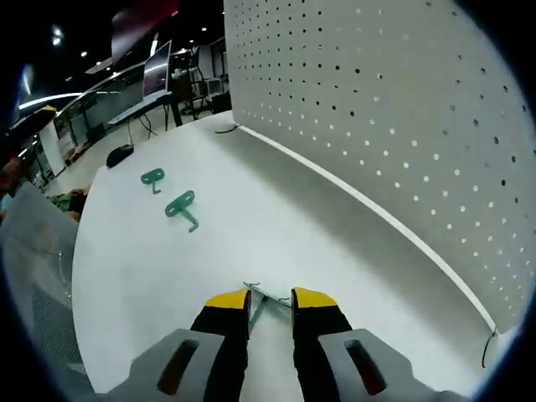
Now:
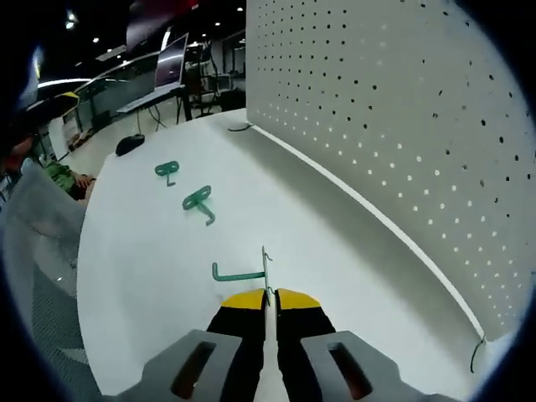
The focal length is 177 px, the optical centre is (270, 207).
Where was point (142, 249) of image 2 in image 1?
[130, 260]
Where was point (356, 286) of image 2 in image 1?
[353, 289]
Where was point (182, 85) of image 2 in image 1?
[169, 92]
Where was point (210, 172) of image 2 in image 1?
[196, 177]
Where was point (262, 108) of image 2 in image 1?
[247, 107]
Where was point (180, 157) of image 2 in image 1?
[166, 163]
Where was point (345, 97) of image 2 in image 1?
[328, 85]
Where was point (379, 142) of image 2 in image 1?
[369, 130]
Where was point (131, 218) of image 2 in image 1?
[119, 229]
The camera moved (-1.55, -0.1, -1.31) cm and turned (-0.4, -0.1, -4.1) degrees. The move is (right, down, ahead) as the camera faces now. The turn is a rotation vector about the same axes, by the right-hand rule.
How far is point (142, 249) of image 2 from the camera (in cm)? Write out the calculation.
In image 1: (130, 260)
Lens distortion: too large to triangulate
Depth by eye ≈ 16.4 cm
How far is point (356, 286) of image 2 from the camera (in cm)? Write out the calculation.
In image 1: (353, 289)
Lens distortion: too large to triangulate
Depth by eye ≈ 14.6 cm
